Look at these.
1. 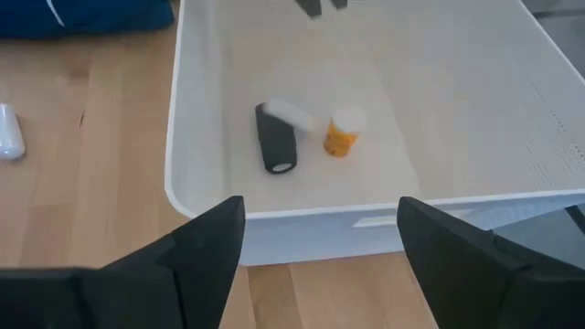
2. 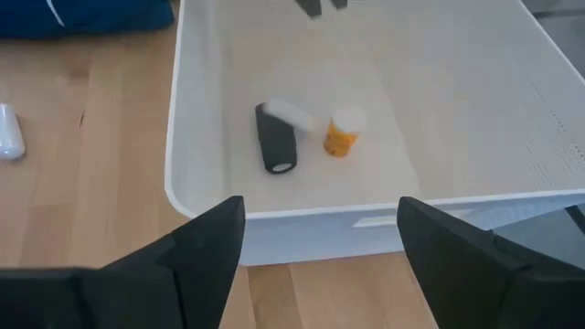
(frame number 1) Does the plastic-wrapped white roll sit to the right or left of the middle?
Left.

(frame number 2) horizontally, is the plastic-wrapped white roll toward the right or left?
Left.

